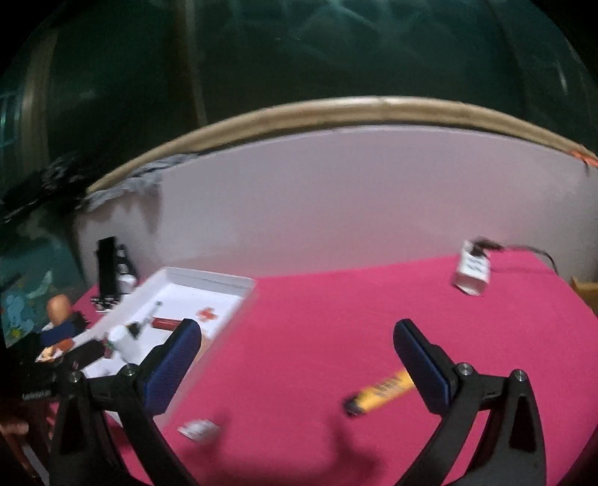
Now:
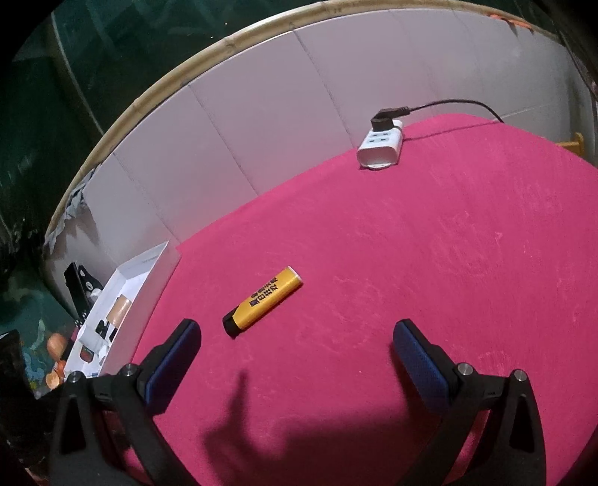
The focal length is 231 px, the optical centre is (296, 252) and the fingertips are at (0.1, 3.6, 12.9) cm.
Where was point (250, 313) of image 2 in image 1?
[374, 401]
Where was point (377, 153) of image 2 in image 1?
[472, 281]
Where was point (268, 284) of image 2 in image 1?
[389, 379]
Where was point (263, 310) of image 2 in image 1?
[384, 401]
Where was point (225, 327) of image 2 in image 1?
[345, 407]
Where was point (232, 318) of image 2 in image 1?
[354, 401]
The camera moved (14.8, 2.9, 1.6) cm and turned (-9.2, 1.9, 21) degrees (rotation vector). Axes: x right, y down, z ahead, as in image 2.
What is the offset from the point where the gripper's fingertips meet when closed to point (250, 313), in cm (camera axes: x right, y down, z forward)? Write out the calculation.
Match in image 1: (374, 401)
Lens distortion: too large to triangulate
Depth by eye ~ 18.2 cm
Right of the camera ~ -3.7 cm
Down from the camera ~ 5.0 cm
From the fingertips = (right, down, depth) - fingertips = (-3.7, 5.0, 18.2) - (0.1, 3.6, 12.9) = (-3.8, 1.4, 5.3) cm
Between the fingers? no
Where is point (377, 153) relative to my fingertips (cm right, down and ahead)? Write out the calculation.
Match in image 1: (472, 281)
Lens distortion: too large to triangulate
Depth by eye ~ 26.6 cm
Right of the camera ~ 10.5 cm
Down from the camera ~ -12.8 cm
From the fingertips = (right, down, depth) - fingertips = (10.5, -12.8, 26.6) - (0.1, 3.6, 12.9) = (10.4, -16.4, 13.7) cm
Between the fingers? no
